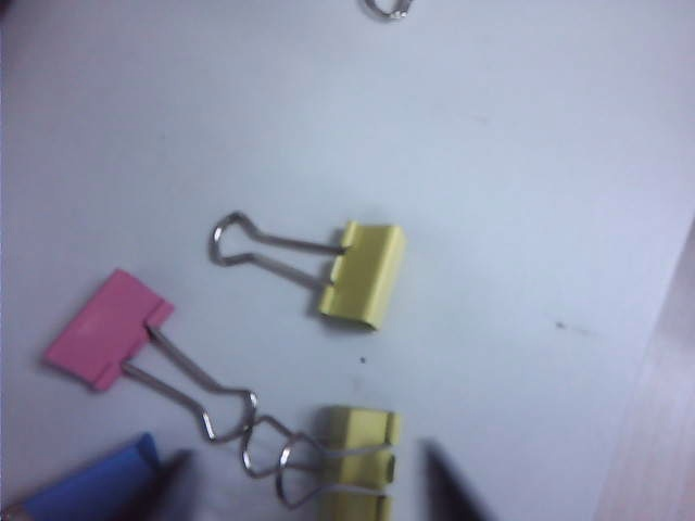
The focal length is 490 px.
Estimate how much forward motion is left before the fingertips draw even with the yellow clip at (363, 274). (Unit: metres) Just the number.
0.041
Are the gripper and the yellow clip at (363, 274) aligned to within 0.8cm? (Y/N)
N
